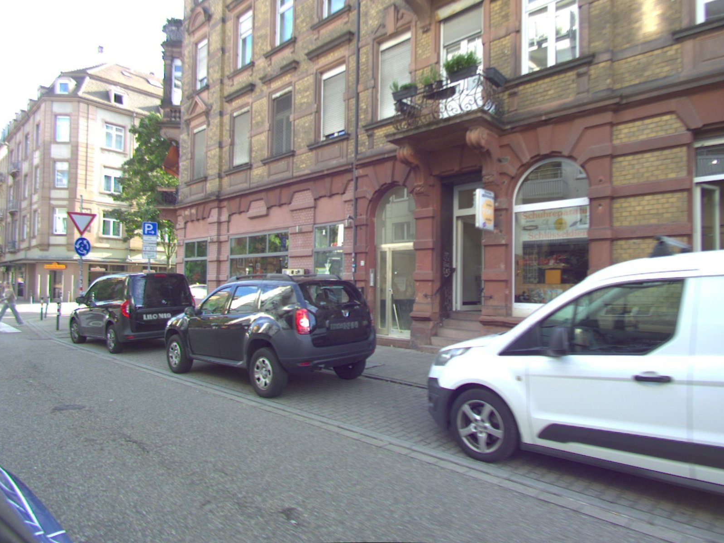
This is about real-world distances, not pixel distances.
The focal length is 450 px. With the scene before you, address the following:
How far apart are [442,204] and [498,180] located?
1.66 m

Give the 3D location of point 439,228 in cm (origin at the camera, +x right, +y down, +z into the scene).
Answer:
(173, -92, 1002)

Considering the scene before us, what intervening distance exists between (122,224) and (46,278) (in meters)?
9.12

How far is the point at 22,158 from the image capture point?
41.7 m

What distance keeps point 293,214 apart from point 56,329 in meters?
9.01

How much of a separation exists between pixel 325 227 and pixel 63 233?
3236 centimetres

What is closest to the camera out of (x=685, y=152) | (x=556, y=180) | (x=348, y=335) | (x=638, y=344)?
(x=638, y=344)

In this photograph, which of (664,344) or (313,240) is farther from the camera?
(313,240)

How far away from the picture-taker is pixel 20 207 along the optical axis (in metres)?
41.5

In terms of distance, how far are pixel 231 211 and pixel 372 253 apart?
706 cm

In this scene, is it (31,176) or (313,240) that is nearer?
(313,240)

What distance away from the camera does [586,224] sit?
8516 mm

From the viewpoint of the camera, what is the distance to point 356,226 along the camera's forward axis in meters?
11.5

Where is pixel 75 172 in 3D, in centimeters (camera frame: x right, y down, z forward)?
(-2217, -744, 3570)

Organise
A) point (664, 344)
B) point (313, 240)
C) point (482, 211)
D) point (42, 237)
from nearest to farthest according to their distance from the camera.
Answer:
point (664, 344)
point (482, 211)
point (313, 240)
point (42, 237)

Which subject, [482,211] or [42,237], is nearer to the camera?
[482,211]

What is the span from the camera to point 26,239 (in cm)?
3898

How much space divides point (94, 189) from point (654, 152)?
3958 centimetres

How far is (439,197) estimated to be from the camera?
10055mm

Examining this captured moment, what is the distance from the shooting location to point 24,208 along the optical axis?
4067cm

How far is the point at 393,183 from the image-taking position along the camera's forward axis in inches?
425

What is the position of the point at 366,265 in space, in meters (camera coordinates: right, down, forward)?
(0.12, -0.14, 11.38)

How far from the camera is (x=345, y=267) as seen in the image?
39.3ft
